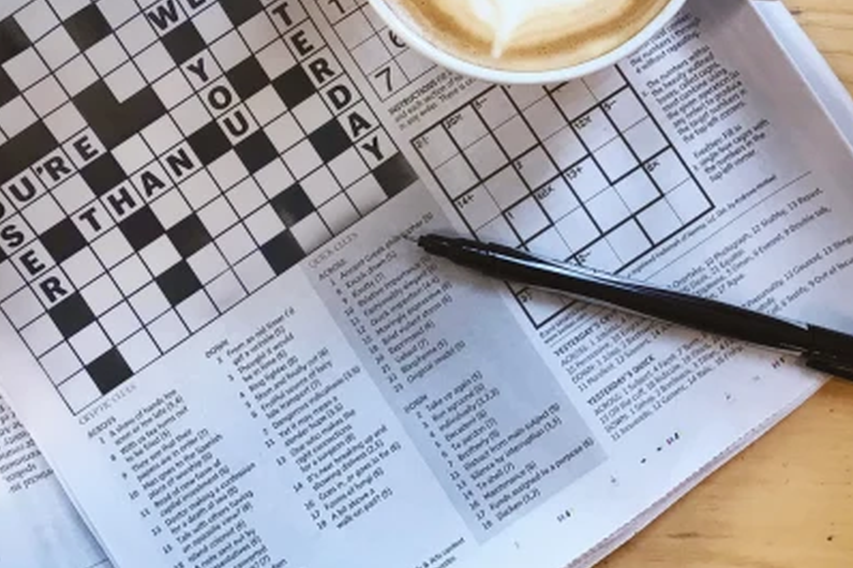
Taking its longest dimension, the pen barrel at pixel (639, 299) measures about 0.099 metres.
The estimated distance from the newspaper at pixel (286, 191) to the black ballpoint pen at pixel (706, 316) is 0.116 metres.
The range from the camera to the newspaper at pixel (286, 191) is 0.428 metres.
